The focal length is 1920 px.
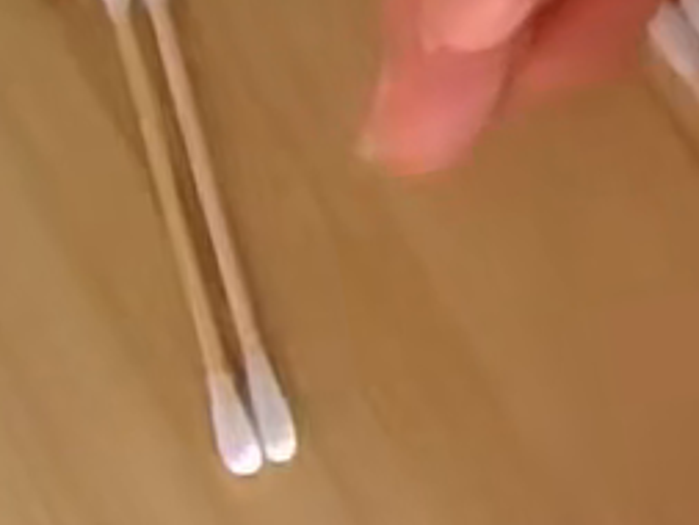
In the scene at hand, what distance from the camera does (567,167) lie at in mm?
239

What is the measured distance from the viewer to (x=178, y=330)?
9.24 inches

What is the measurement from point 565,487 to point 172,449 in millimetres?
48

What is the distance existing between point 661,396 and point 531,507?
0.021 meters

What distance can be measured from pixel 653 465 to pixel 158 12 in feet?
0.271

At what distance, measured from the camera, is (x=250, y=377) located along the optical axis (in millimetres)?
233

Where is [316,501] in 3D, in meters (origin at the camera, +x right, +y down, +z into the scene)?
(-0.004, 0.029, 0.233)

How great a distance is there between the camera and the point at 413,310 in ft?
0.777

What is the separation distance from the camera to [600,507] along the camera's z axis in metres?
0.237

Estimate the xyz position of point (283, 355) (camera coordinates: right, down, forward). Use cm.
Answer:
(-0.8, 1.1, 23.5)

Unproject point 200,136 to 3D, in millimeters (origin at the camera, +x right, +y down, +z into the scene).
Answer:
(-19, -16, 240)

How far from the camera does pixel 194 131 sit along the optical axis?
0.240m

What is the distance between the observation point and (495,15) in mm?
195

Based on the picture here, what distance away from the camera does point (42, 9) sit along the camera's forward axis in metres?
0.242

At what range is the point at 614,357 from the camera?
0.239 m
